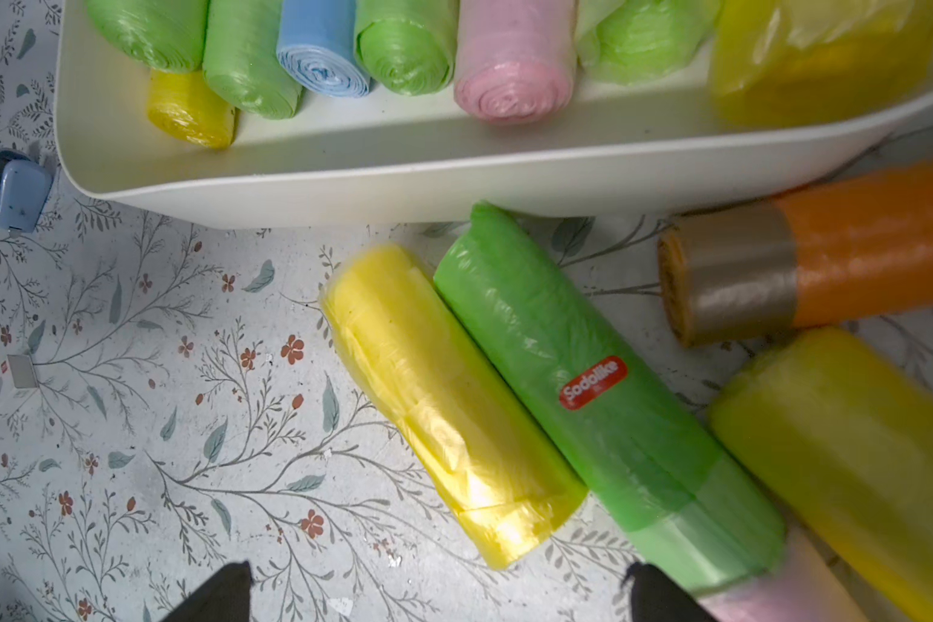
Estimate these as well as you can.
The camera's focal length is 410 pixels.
(1) On a slide of this picture viewed from its reverse side, which way from the green roll at [681, 497] is the pink roll at [516, 36], right or left?
Solution: right
(2) If the image were displayed upside down on a monitor, which of the green roll at [681, 497] or the pink roll at [516, 36] would a viewer see further down the screen?
Solution: the pink roll
(3) If this image loads line by line from the bottom up, which of the yellow roll at [512, 490] or the pink roll at [516, 36] appears on screen first?
Solution: the yellow roll
(4) Suppose the image is cut down the middle and the two halves trade places. Would the green roll at [681, 497] then sit in the right-hand half?
Solution: no
